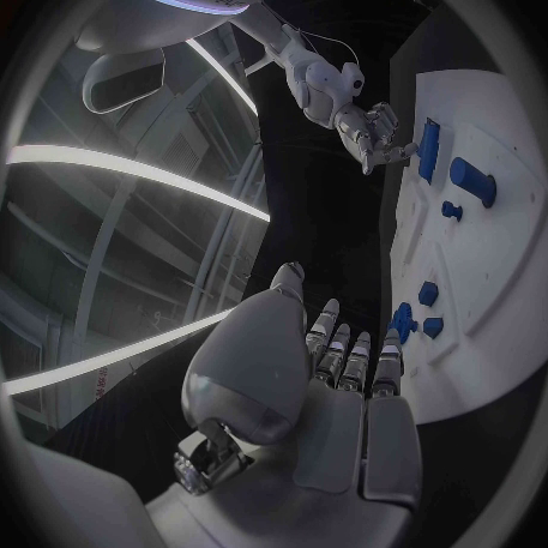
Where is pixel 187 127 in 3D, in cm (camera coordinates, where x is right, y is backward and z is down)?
(-138.2, -197.3, -186.9)

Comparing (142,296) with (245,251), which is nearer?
(142,296)

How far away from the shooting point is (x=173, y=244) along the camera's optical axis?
2.32 meters

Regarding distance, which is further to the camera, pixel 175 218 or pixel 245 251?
pixel 245 251

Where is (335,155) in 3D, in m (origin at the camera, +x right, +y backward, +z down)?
(0.471, -1.078, -0.744)

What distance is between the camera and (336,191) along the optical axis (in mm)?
1243

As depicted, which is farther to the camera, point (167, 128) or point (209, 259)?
point (209, 259)

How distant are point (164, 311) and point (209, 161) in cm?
224.0

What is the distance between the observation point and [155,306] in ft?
7.36

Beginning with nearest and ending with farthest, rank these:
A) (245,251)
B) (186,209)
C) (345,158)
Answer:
(345,158), (186,209), (245,251)

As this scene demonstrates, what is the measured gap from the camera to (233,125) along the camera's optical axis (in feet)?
8.29

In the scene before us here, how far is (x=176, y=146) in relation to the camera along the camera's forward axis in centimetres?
193.9

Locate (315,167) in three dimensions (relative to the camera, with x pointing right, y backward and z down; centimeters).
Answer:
(35.7, -125.1, -73.9)

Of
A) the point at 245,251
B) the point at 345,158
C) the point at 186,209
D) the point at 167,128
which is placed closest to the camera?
the point at 345,158

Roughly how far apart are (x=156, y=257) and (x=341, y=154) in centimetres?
262.3

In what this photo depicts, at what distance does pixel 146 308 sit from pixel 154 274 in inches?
18.91

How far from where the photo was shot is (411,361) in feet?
0.52

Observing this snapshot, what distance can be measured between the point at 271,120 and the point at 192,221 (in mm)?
1923

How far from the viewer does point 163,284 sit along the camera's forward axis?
7.577ft

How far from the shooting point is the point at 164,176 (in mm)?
1273

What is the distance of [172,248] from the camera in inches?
91.40

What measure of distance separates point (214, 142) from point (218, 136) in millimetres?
144

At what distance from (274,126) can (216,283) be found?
8.785 feet
